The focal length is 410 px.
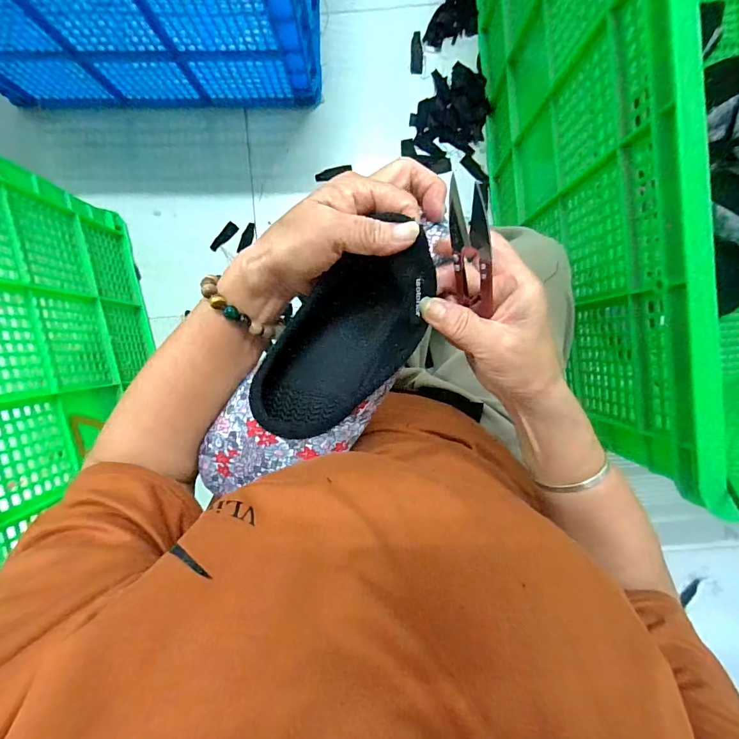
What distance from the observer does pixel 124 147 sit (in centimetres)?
89.4

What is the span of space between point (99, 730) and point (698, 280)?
0.477 m

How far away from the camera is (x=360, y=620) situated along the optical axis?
182 millimetres

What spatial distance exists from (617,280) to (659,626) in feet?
1.218

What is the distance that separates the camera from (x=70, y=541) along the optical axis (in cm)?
21.3

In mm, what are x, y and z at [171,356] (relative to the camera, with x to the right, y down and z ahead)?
(-137, -9, 282)

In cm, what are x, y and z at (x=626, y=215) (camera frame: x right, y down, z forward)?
(29.2, -17.4, 46.1)

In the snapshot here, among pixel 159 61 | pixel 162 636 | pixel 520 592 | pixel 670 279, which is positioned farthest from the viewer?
pixel 159 61

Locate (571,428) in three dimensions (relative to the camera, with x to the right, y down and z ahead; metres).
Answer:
(0.136, 0.040, 0.274)

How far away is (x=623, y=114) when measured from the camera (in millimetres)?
451

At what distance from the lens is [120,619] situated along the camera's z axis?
0.486ft

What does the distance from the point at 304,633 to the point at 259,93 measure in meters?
0.981

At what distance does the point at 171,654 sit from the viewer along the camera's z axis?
153 mm

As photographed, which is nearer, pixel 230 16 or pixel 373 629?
pixel 373 629

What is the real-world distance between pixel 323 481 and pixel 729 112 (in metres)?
1.110

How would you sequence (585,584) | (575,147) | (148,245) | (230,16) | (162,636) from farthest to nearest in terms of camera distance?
(148,245)
(230,16)
(575,147)
(585,584)
(162,636)

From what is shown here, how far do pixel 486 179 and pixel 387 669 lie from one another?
95.9 cm

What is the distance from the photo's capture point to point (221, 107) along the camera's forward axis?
904 mm

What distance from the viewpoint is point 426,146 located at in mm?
897

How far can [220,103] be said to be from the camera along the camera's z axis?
2.944 feet

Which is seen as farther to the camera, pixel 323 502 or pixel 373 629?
pixel 323 502

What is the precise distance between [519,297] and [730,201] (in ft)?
3.445

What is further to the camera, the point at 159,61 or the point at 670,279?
the point at 159,61
